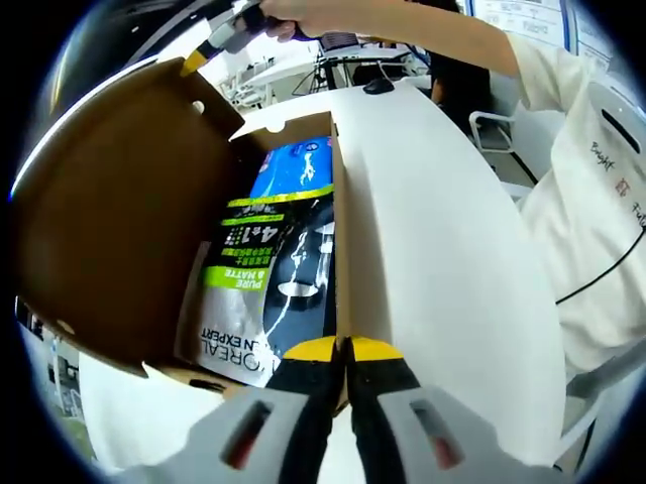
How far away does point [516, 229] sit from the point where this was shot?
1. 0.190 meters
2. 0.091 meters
1

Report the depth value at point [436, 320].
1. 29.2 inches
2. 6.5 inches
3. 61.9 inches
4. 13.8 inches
2

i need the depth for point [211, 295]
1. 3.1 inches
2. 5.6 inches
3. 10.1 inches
2

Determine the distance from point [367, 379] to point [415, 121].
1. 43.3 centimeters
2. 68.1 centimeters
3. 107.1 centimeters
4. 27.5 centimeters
1

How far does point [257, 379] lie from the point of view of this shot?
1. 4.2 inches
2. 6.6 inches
1

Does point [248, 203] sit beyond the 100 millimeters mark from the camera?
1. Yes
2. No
1

